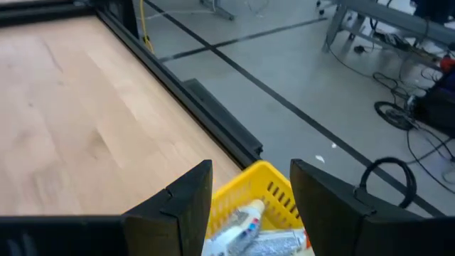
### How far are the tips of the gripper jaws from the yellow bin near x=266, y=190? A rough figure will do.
0.12 meters

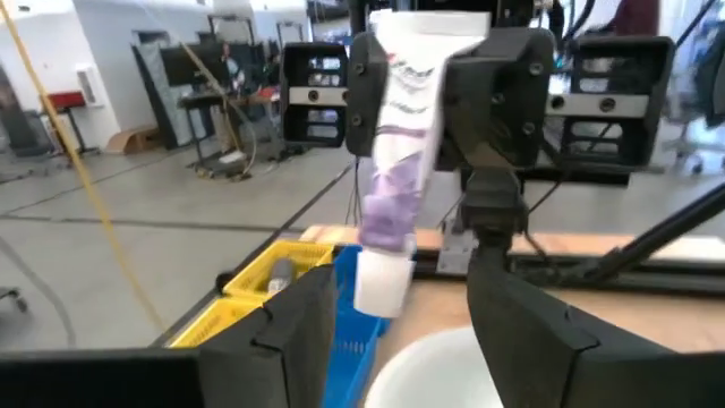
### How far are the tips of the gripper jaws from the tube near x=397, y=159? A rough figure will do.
0.04 meters

